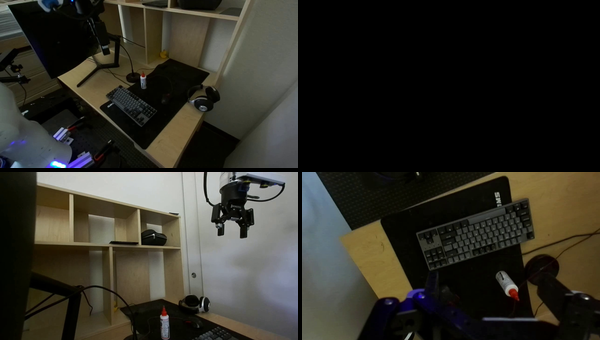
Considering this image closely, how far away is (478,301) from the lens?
27.96 inches

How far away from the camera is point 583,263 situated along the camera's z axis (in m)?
0.684

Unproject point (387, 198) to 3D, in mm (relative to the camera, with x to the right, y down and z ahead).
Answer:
(-448, -408, 1321)

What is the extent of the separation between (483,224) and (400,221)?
25.9 centimetres

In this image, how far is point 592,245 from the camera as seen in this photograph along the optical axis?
2.157 feet

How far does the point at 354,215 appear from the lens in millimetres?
1341

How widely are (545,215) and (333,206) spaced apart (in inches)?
50.99

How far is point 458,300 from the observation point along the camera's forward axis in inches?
27.26

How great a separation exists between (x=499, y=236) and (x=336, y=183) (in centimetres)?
122.3

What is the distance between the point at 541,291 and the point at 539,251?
1.818 ft

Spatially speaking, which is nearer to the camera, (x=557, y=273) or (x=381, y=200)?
(x=557, y=273)

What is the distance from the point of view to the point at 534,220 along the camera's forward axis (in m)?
0.607

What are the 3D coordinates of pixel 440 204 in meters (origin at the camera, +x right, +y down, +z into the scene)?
(-0.034, -0.158, 0.572)

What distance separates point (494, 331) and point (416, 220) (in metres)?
0.540

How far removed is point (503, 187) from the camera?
0.562 meters

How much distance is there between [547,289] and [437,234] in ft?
1.516

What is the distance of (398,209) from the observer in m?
1.350

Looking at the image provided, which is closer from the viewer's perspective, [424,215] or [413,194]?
[424,215]

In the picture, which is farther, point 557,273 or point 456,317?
point 557,273

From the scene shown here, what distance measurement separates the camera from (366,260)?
0.620m

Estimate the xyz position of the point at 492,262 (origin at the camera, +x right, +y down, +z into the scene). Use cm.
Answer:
(14.9, 2.2, 65.3)

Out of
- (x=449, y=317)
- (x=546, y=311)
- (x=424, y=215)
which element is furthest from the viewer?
(x=546, y=311)

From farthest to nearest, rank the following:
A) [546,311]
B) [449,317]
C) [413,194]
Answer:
1. [413,194]
2. [546,311]
3. [449,317]
